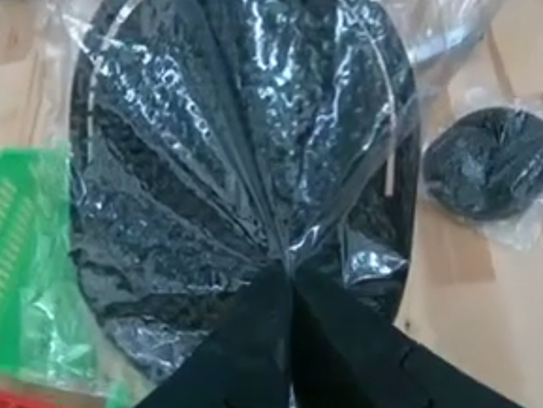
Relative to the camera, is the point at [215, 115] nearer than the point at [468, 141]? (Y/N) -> Y
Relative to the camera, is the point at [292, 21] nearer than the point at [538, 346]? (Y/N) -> Y
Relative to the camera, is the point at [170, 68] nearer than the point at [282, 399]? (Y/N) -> N
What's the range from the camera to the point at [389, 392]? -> 0.064 meters
